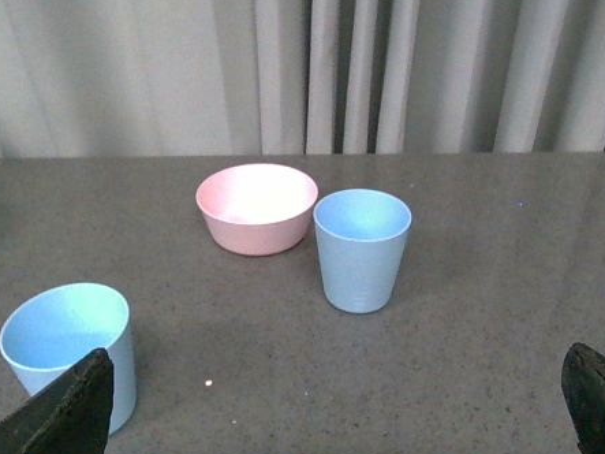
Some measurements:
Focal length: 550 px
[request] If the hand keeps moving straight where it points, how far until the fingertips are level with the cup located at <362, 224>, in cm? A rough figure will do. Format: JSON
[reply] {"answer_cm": 33}
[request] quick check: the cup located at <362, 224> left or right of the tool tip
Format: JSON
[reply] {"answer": "right"}
